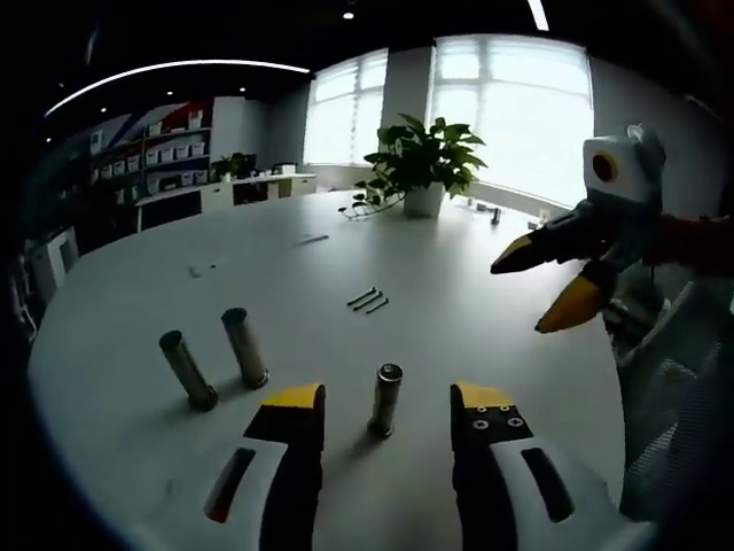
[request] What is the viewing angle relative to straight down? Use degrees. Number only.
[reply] 64
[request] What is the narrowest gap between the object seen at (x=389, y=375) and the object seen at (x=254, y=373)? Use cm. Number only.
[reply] 8.8
